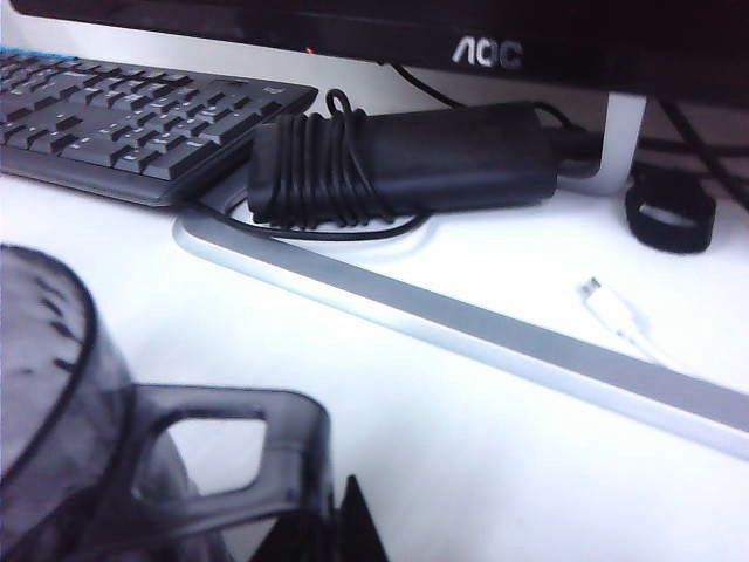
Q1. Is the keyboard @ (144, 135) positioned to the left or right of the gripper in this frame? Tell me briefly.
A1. Left, that's it.

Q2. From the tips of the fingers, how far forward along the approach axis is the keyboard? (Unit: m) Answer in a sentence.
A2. It's 0.220 m.

